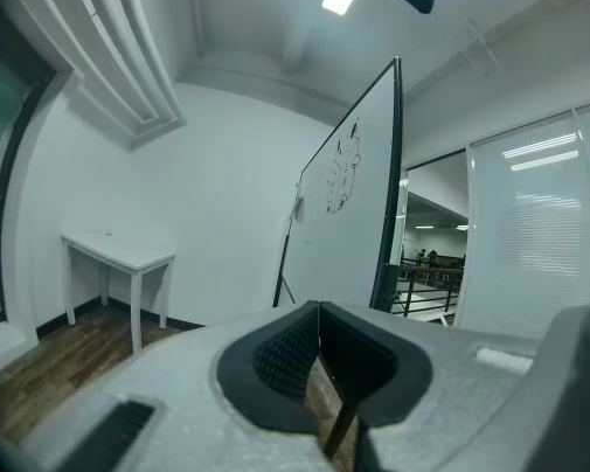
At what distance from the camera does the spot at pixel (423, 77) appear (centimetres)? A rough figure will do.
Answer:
roughly 147 cm
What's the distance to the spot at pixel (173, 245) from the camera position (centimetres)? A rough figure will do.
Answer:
roughly 156 cm
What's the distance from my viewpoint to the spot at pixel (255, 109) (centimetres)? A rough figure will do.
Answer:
roughly 166 cm
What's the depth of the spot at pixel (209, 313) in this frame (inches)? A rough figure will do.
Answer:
roughly 65 in
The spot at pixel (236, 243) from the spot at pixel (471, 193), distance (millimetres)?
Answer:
roughly 2367 mm
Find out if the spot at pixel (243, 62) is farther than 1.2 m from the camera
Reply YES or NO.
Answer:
YES
